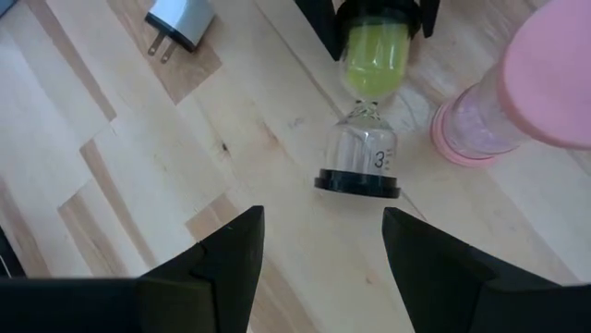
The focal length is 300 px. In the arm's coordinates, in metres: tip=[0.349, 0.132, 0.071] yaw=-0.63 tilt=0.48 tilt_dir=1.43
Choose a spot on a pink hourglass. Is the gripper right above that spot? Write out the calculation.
Pink hourglass: pixel (528, 102)
Going straight down, the gripper lands at: (343, 205)
Offset right in the picture ~ 0.059 m
Offset up in the picture ~ 0.034 m
Picture right, in the arm's axes = (cos(yaw), sin(yaw)) = (cos(-0.63), sin(-0.63)) = (0.808, -0.589)
Picture up, in the arm's axes = (-sin(yaw), cos(yaw)) = (0.589, 0.808)
Move = offset right * picture right + offset up * picture up = 0.059 * (0.808, -0.589) + 0.034 * (0.589, 0.808) = (0.068, -0.007) m
New position = tip + move = (0.349, 0.132) + (0.068, -0.007) = (0.417, 0.125) m
Distance to move = sqrt(0.068**2 + (-0.007)**2) = 0.068 m
Lined up (within 0.02 m)? 0.068 >= 0.02, so no
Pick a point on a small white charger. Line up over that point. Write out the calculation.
Small white charger: pixel (181, 18)
Going straight down, the gripper lands at: (343, 205)
Offset right in the picture ~ -0.099 m
Offset up in the picture ~ 0.117 m
Picture right, in the arm's axes = (cos(yaw), sin(yaw)) = (cos(-0.63), sin(-0.63)) = (0.808, -0.589)
Picture up, in the arm's axes = (-sin(yaw), cos(yaw)) = (0.589, 0.808)
Move = offset right * picture right + offset up * picture up = -0.099 * (0.808, -0.589) + 0.117 * (0.589, 0.808) = (-0.011, 0.153) m
New position = tip + move = (0.349, 0.132) + (-0.011, 0.153) = (0.338, 0.285) m
Distance to move = sqrt((-0.011)**2 + 0.153**2) = 0.153 m
Lined up before the move (within 0.02 m)? 0.153 >= 0.02, so no
